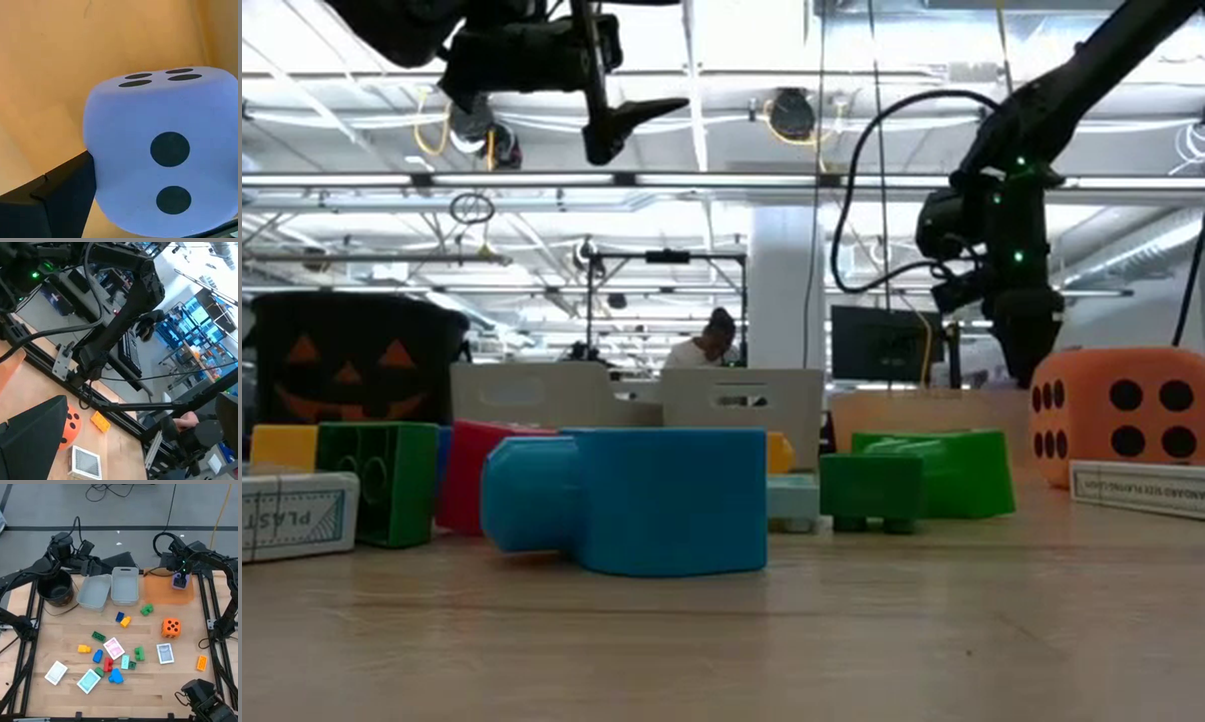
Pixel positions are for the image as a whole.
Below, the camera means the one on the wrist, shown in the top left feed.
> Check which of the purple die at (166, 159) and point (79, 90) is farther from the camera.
That's point (79, 90).
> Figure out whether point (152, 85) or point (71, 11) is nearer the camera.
Point (152, 85) sits closer.
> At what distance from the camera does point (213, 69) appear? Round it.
It's 11 centimetres away.
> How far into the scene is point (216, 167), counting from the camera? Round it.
Estimated at 9 centimetres.
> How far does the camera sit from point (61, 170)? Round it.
8 centimetres or so.
